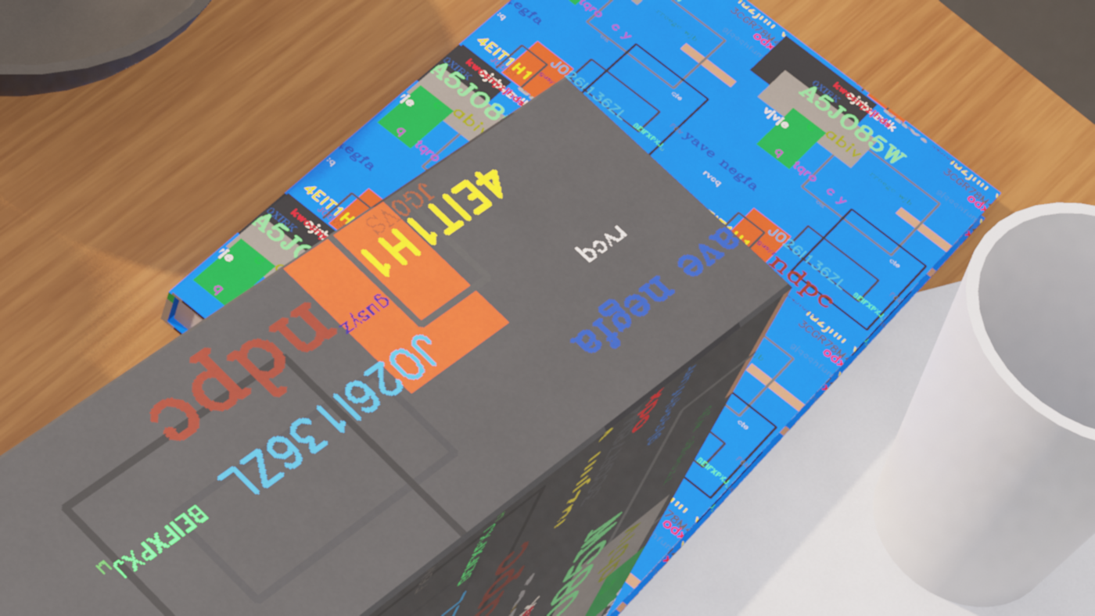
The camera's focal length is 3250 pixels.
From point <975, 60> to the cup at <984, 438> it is 20 cm.
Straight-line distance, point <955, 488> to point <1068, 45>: 155 cm.
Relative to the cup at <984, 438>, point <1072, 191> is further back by 15 cm.
